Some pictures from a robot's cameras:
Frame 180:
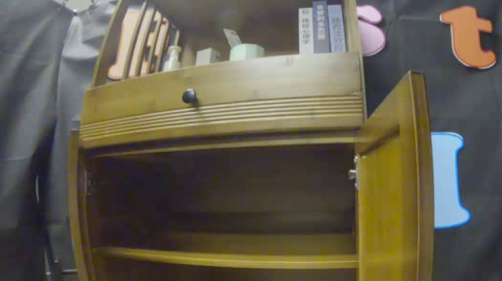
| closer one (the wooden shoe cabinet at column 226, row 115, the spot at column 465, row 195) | wooden shoe cabinet at column 226, row 115 |
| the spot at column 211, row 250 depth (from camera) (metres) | 0.58 |
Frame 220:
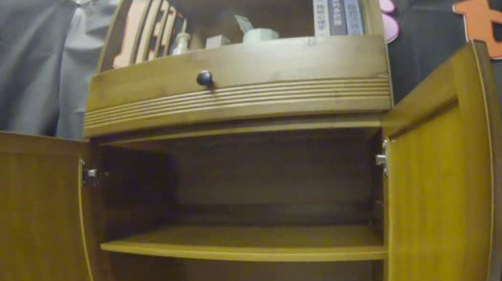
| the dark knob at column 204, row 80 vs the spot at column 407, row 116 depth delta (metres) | 0.19 |
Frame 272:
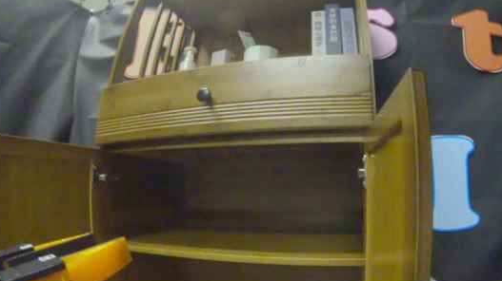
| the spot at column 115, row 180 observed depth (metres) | 0.67 |
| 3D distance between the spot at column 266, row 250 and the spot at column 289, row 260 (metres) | 0.07 |
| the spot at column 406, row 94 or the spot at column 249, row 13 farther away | spot at column 249, row 13 |
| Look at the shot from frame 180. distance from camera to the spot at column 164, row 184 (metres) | 0.91 |
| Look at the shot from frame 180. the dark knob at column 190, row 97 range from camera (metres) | 0.52 |
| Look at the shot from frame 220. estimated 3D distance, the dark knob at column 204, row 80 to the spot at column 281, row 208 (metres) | 0.47 |
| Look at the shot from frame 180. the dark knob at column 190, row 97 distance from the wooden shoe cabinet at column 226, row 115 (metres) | 0.07 |
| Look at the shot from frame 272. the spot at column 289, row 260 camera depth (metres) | 0.47 |
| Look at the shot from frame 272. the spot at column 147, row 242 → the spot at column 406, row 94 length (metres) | 0.60 |
